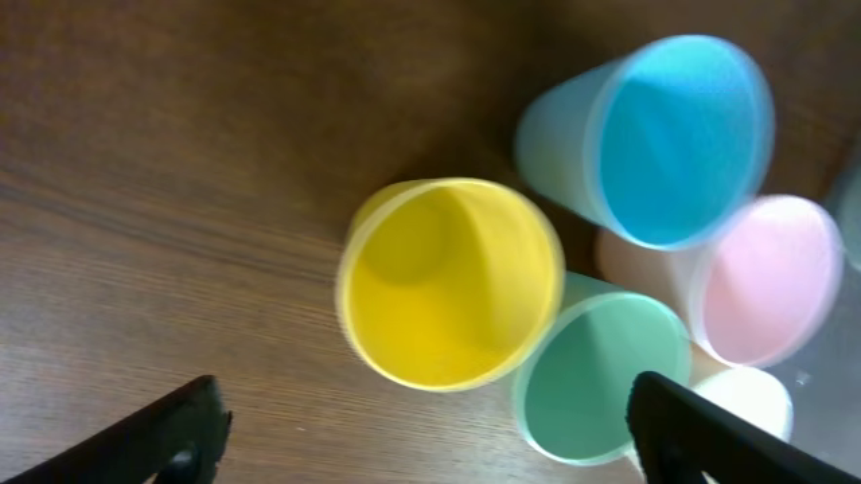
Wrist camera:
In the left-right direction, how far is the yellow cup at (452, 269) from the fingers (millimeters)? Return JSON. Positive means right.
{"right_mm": 10}
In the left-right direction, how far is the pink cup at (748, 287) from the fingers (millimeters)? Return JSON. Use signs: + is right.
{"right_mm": 151}
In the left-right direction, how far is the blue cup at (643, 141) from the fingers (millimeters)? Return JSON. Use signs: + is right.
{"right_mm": 96}
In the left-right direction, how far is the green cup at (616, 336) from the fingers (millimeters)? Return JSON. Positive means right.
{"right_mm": 87}
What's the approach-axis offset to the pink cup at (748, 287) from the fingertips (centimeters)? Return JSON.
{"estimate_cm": 10.6}
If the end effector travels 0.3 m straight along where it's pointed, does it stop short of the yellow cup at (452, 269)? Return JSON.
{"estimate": false}
